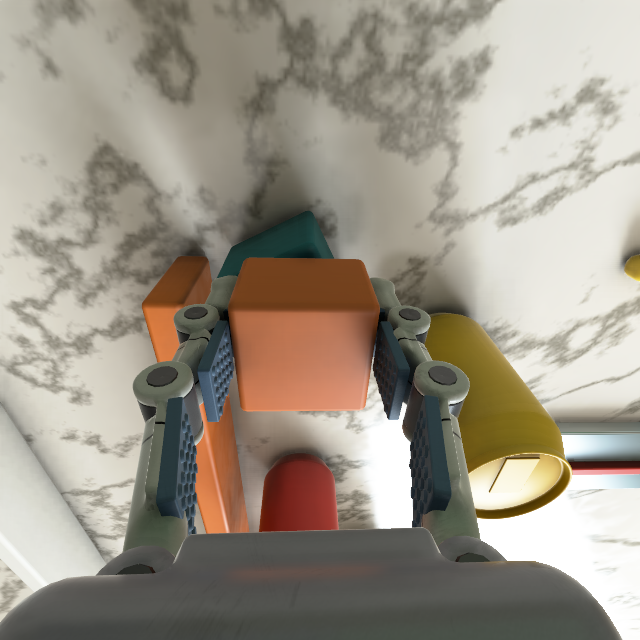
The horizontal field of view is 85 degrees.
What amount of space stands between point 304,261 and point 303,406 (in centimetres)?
5.7

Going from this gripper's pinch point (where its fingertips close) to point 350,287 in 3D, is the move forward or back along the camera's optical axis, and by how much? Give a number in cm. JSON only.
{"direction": "back", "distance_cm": 1.9}

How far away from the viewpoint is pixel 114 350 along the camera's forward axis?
22.7 cm

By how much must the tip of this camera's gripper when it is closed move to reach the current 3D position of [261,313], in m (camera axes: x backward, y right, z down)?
(0.029, -0.012, -0.002)

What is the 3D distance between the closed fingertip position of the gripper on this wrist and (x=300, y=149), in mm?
86

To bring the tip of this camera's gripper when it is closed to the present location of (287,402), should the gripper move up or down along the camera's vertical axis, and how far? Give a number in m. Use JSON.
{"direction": "down", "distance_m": 0.031}

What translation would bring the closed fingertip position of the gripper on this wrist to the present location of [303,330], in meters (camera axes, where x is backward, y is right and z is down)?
(0.025, 0.001, 0.003)

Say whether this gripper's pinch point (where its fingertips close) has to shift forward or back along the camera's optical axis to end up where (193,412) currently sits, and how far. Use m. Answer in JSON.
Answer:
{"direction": "back", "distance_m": 0.043}

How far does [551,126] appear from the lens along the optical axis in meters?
0.165

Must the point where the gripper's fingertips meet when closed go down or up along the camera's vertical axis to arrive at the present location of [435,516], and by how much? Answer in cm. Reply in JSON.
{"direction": "down", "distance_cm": 4.0}

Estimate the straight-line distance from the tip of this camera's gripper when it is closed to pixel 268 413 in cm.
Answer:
14.8

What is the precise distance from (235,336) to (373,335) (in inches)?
1.83

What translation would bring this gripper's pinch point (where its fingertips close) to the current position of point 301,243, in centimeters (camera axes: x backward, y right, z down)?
(-0.3, -0.1, -3.2)

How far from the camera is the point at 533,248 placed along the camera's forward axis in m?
0.199

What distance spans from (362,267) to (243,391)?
6.6 centimetres

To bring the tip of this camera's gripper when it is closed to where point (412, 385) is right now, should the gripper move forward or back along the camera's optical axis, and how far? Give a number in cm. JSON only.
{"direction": "back", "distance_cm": 3.9}

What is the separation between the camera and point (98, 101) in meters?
0.153

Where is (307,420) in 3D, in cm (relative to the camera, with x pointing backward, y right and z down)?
(-27.1, -1.0, 7.9)

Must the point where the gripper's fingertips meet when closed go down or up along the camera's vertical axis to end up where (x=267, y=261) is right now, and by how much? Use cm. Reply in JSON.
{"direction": "up", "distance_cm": 2.3}

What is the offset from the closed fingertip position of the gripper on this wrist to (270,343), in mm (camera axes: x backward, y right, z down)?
(23, -10, 8)
